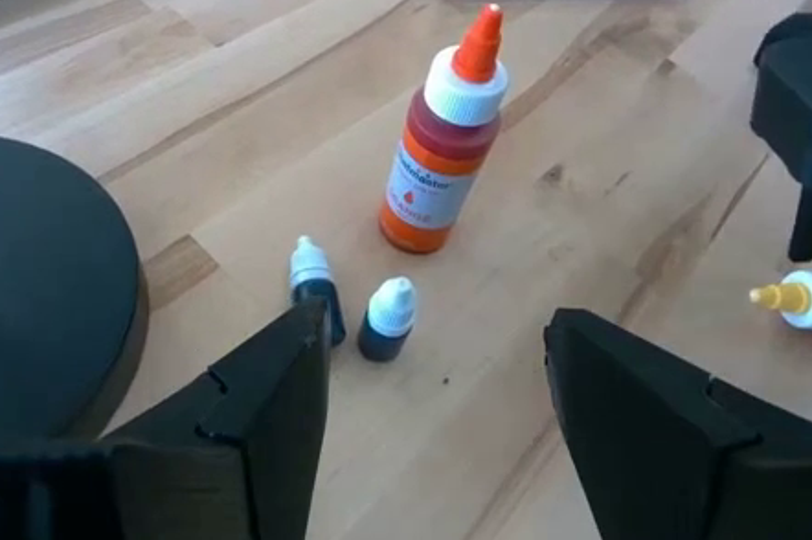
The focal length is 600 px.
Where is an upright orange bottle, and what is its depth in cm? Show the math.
Location: (441, 153)
Edges: (409, 109), (490, 148)
Span in the image = √((490 − 409)² + (148 − 109)²) = 90 px
Physical span ≈ 3.6 cm
Depth = focal length × physical span / span in the image = 600 × 3.6 / 90 = 24.0 cm
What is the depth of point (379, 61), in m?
0.372
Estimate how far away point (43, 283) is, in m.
0.223
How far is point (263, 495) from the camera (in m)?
0.064
